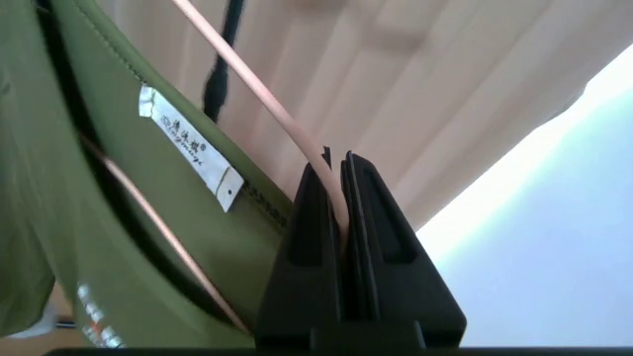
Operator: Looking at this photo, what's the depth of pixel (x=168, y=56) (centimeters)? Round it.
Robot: Approx. 60 centimeters
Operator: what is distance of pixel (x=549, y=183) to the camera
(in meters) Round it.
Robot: Approx. 0.78 meters
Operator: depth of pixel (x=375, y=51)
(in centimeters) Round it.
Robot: Approx. 64 centimeters
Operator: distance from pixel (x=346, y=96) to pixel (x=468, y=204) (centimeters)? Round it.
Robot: Approx. 52 centimeters
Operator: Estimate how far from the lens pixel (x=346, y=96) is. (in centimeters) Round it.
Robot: Approx. 72 centimeters
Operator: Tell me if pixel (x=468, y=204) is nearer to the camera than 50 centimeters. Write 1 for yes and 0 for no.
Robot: 0
